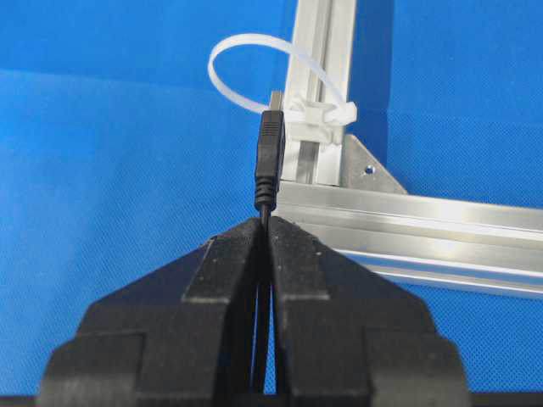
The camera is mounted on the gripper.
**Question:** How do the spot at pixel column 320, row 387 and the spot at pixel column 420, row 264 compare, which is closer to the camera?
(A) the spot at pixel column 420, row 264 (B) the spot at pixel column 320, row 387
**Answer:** B

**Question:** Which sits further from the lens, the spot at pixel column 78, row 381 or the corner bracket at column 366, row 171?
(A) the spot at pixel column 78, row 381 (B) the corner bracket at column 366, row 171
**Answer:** B

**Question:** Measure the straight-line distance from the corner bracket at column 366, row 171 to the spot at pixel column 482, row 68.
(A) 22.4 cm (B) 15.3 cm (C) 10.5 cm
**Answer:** C

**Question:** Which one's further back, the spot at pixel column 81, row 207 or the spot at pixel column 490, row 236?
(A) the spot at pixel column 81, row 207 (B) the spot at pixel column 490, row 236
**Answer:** A

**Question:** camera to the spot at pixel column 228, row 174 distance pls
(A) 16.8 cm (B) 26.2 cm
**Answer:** B

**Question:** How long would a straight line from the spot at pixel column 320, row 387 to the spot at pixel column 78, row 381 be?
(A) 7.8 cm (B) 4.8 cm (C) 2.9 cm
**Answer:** C

